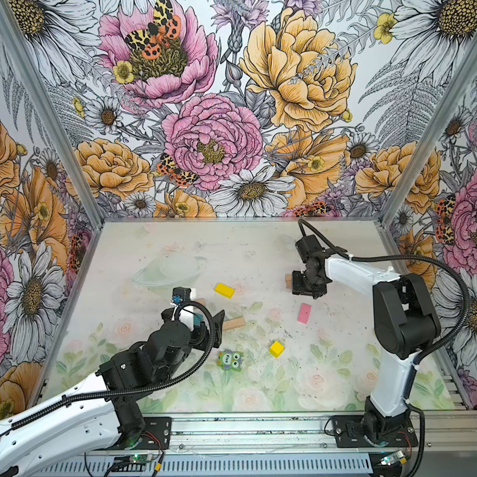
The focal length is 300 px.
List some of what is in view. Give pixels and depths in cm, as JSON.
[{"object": "green owl toy", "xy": [227, 359], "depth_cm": 86.0}, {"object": "pink rectangular block", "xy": [303, 315], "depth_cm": 96.4}, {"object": "aluminium rail", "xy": [190, 432], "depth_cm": 76.9}, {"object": "yellow rectangular block", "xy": [220, 288], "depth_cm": 102.7}, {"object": "yellow cube block", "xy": [277, 348], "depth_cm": 87.6}]
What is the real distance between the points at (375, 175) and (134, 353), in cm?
102.4
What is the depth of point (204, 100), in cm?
91.3
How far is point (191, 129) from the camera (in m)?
0.982
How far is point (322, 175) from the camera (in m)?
1.116
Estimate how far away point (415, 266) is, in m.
1.102
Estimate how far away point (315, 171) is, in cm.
110.6
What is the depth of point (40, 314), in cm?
90.2
